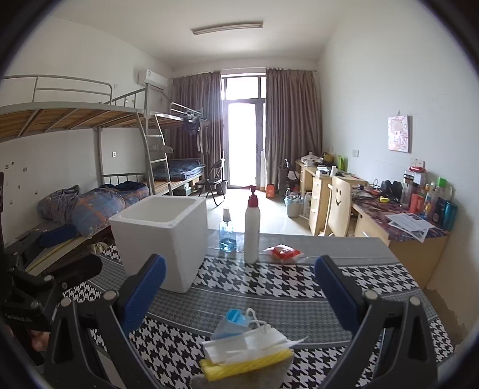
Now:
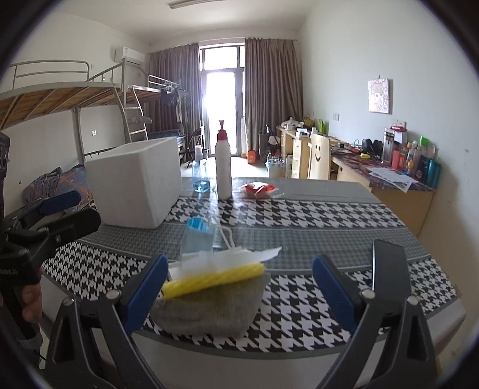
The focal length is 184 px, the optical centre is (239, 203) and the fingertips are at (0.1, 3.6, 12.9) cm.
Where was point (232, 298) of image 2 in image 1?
[263, 375]
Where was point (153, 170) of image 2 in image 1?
[183, 241]
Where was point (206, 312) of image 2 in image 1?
[239, 385]
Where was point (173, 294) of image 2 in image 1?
[216, 379]
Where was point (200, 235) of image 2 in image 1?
[237, 326]
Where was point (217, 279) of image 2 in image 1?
[254, 366]
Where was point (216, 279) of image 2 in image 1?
[253, 366]
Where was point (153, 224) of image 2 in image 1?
[182, 290]
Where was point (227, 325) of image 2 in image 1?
out of view
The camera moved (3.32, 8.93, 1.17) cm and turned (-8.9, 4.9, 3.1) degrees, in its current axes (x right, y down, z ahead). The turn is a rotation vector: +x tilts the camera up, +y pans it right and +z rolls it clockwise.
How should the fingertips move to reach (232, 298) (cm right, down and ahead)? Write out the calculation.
Same point in image 1: (263, 375)
Lens distortion: too large to triangulate
Estimated depth ~ 17.5 cm
Right of the camera ~ -0.8 cm
Down from the camera ~ 9.9 cm
Offset = (right, down, depth) - fingertips = (-0.8, 9.9, 17.5) - (0.1, 3.6, 12.9) = (-0.9, 6.3, 4.6) cm
Between the fingers? no
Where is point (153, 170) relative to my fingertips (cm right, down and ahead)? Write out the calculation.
Same point in image 1: (183, 241)
Lens distortion: too large to triangulate
Estimated depth ~ 31.6 cm
Right of the camera ~ -16.4 cm
Down from the camera ~ -6.3 cm
Offset = (right, down, depth) - fingertips = (-16.4, -6.3, 31.6) - (0.1, 3.6, 12.9) = (-16.5, -9.9, 18.7) cm
Between the fingers? no
